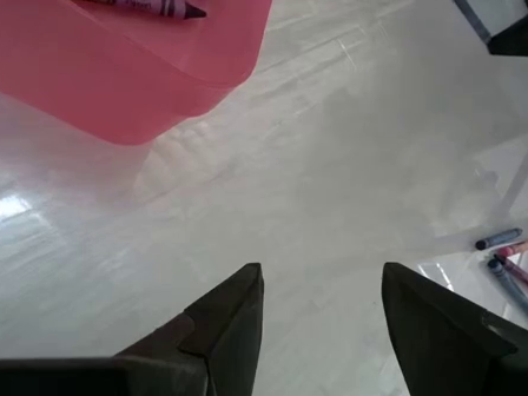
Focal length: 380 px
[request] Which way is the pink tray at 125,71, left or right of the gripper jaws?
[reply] Easy: left.
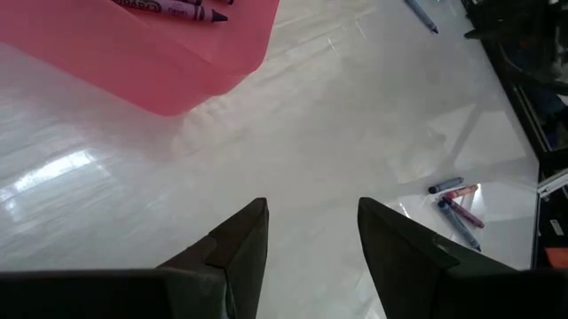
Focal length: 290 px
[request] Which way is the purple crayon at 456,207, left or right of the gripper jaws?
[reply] Easy: right.
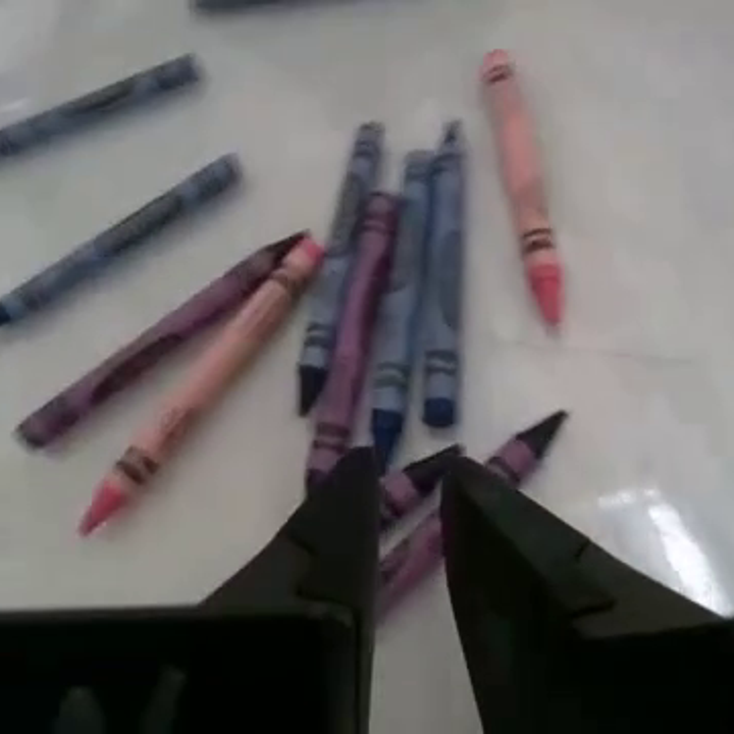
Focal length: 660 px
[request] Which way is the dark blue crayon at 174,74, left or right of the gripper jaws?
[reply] Easy: left.
